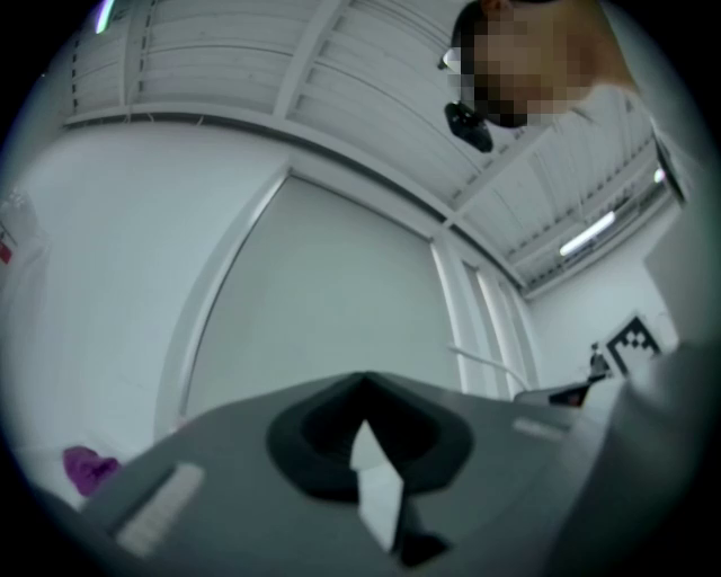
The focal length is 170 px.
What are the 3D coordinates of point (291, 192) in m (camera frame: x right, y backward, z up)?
(-0.492, -1.060, 0.687)

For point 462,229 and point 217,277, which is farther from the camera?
point 462,229

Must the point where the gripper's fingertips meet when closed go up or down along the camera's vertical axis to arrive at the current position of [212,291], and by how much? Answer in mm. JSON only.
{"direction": "up", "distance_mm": 43}

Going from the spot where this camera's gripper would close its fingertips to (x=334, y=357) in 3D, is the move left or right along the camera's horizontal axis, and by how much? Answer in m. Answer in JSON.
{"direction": "left", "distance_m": 0.121}

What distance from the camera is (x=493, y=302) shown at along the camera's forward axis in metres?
1.848

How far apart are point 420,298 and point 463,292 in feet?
1.412

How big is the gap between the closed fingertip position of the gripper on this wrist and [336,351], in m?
0.639

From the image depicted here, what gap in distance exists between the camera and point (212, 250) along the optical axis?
484mm

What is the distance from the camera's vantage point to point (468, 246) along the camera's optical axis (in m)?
1.908

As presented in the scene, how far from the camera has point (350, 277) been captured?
0.947m

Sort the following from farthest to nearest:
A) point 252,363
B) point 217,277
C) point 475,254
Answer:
point 475,254, point 217,277, point 252,363

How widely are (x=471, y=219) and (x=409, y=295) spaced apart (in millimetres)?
1610

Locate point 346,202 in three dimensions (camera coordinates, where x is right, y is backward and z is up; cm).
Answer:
(-11.9, -132.2, 72.3)

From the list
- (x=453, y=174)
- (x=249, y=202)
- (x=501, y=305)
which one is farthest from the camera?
(x=501, y=305)

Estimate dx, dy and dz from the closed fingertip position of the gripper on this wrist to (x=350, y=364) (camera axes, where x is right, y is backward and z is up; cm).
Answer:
(-5.1, -59.2, -27.7)

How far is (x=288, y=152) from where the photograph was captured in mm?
1019

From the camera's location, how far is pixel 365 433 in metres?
0.572

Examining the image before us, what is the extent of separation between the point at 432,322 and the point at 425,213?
3.750ft

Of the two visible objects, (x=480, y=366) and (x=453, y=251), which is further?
(x=453, y=251)

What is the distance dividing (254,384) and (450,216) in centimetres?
209.3

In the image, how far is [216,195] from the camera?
58.1cm

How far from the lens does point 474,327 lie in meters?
1.116

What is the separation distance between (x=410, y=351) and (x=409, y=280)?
52.9 centimetres

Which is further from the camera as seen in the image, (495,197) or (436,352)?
(495,197)

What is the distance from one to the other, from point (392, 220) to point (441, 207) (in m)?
0.556

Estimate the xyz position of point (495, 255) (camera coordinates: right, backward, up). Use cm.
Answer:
(198.4, -210.4, 49.7)

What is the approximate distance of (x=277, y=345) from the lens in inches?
23.49
